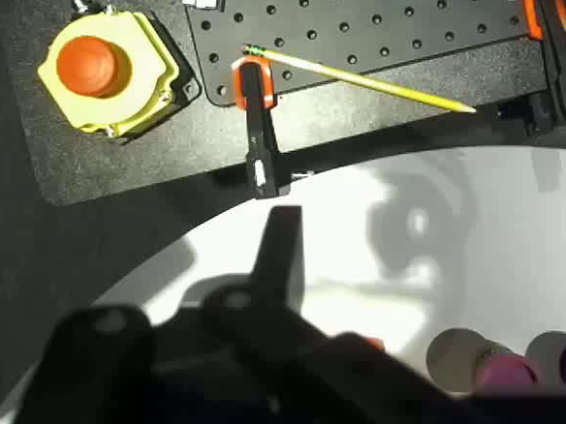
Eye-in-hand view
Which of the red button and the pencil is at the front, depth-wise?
red button
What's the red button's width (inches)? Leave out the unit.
1.6
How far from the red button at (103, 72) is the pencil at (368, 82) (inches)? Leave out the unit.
7.4
